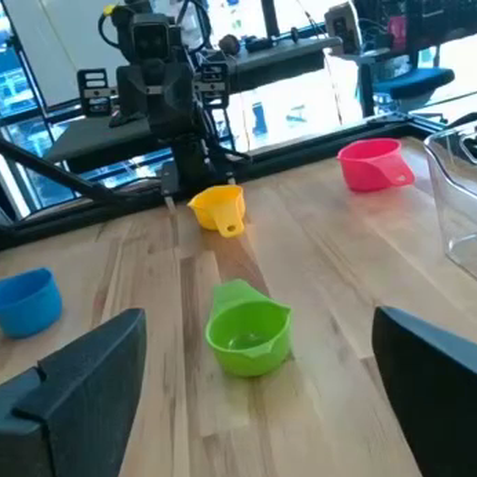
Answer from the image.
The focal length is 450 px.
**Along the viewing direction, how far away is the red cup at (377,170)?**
57.3 centimetres

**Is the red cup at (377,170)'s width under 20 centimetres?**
yes

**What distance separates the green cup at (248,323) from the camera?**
37.7 centimetres

